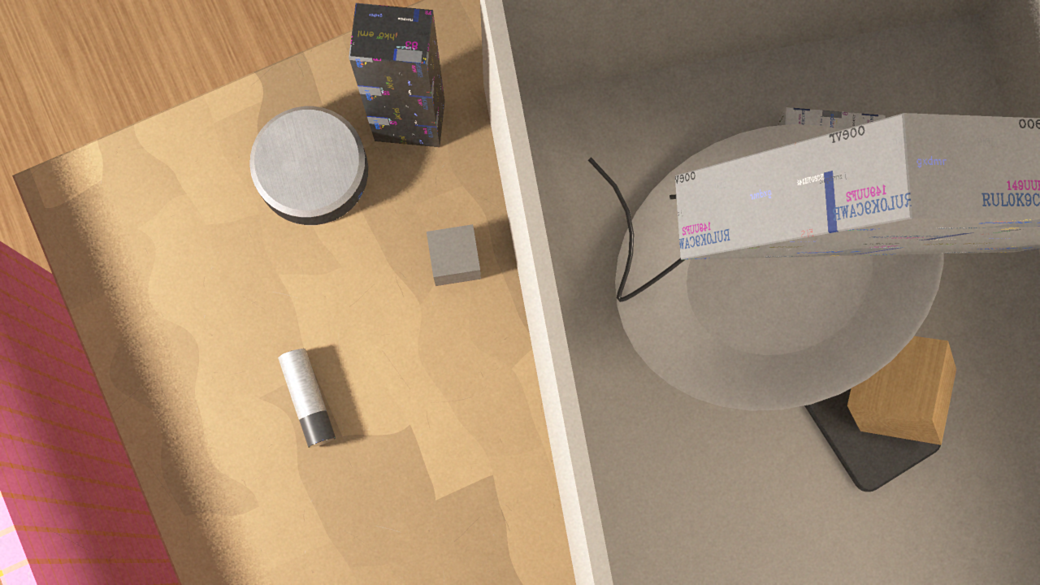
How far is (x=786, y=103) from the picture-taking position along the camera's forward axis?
1086 millimetres

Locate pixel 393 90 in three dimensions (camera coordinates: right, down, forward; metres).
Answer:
(-0.085, -0.136, 0.955)

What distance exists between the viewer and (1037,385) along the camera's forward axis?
1.048m

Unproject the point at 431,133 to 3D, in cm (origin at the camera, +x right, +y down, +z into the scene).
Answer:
(-6.5, -11.7, 104.5)

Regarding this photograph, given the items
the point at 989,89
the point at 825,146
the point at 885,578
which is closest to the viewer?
the point at 825,146

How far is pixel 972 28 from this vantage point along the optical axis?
1099 mm

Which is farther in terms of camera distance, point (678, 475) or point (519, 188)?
point (678, 475)

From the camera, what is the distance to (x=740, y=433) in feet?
3.407

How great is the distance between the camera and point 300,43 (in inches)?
71.38

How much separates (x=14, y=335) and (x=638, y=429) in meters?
0.503

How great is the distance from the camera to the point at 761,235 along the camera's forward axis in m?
0.787

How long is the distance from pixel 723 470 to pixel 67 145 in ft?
3.568

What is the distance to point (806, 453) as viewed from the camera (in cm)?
103.6

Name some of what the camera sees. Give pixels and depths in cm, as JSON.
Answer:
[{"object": "can", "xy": [309, 165], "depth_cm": 104.0}, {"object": "cube", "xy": [453, 255], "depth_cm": 102.9}]

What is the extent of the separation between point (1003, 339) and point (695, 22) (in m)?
0.331

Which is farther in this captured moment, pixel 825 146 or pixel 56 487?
pixel 56 487

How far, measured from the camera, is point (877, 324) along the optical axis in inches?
37.60

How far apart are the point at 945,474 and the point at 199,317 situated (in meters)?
0.562
